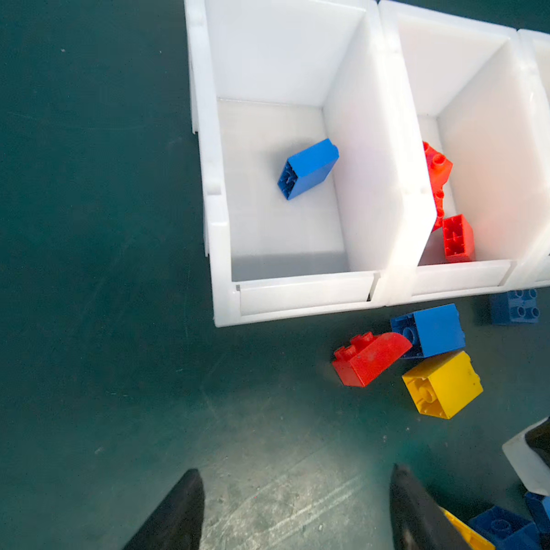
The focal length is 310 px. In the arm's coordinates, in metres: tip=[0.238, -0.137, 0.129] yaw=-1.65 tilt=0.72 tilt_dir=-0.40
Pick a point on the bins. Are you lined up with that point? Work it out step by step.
Bins: pixel (222, 295)
Spot straight below the gripper: (245, 410)
Offset right in the image ≈ -0.021 m
Offset up in the image ≈ 0.063 m
Image right, in the arm's axes = (cos(yaw), sin(yaw)) = (cos(-1.65), sin(-1.65)) = (-0.079, -0.997)
Image up, in the arm's axes = (-sin(yaw), cos(yaw)) = (0.997, -0.079)
Move = offset right · image right + offset up · image up = -0.021 · (-0.079, -0.997) + 0.063 · (0.997, -0.079) = (0.064, 0.016) m
New position = tip + move = (0.238, -0.137) + (0.064, 0.016) = (0.302, -0.121) m
Length of the move = √(0.064² + 0.016²) = 0.066 m
Lined up (within 0.02 m)? 0.066 ≥ 0.02, so no
